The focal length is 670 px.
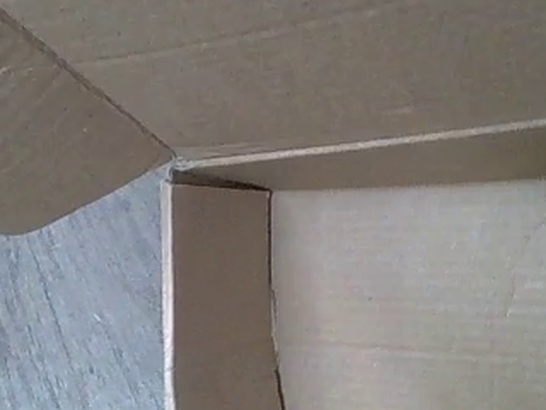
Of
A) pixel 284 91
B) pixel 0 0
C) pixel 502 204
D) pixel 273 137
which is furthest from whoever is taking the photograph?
pixel 502 204

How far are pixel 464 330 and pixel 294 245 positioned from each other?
2.33 inches

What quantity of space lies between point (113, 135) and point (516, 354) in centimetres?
12.9

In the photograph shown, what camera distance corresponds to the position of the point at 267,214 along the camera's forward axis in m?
0.22

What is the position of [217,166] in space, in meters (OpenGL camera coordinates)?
(-0.015, 0.010, -0.182)

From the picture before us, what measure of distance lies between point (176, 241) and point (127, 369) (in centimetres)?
11.2

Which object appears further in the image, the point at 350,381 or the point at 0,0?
the point at 350,381

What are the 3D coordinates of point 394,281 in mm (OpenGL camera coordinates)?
(37, -24, -210)

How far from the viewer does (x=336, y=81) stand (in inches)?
5.43

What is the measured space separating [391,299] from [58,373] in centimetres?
15.1

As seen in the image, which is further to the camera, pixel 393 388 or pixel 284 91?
pixel 393 388

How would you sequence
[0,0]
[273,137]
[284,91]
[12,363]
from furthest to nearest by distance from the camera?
1. [12,363]
2. [273,137]
3. [284,91]
4. [0,0]

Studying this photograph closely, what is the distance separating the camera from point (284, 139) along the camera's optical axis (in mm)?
166

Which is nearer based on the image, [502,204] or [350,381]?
[502,204]

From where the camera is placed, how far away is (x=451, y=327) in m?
0.20

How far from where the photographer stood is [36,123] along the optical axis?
0.473 feet

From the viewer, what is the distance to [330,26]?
0.396 feet

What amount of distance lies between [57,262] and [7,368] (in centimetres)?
5.5

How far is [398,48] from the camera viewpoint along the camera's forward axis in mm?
126

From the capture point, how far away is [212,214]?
0.20m

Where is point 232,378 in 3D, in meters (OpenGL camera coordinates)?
(-0.012, -0.053, -0.202)

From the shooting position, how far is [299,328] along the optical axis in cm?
22.2

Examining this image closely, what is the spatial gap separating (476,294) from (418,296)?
0.02 metres
